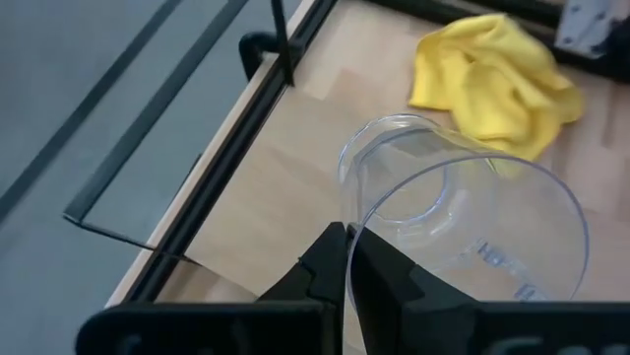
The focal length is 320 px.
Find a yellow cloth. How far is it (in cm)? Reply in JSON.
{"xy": [488, 78], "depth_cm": 35.1}
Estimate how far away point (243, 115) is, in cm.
36.1
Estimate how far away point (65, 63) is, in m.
1.54
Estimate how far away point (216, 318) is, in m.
0.04
